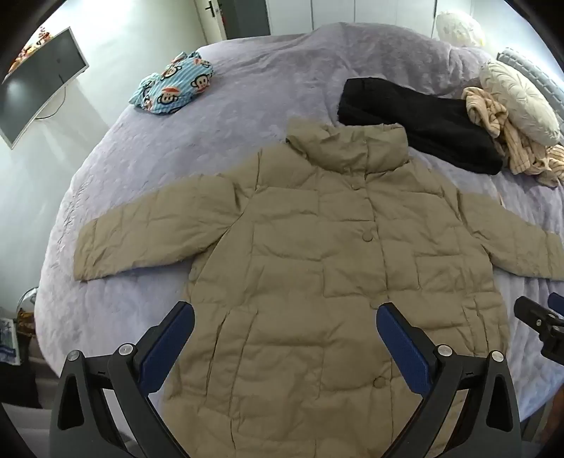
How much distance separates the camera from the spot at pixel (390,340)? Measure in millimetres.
93 mm
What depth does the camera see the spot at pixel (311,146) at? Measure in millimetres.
364 mm
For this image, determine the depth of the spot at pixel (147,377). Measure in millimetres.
59 mm
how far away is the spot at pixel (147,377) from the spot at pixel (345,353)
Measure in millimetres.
223 mm
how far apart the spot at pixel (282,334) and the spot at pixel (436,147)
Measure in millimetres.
535 mm
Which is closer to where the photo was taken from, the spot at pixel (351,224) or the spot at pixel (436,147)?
the spot at pixel (351,224)
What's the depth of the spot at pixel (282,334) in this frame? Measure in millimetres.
243 mm
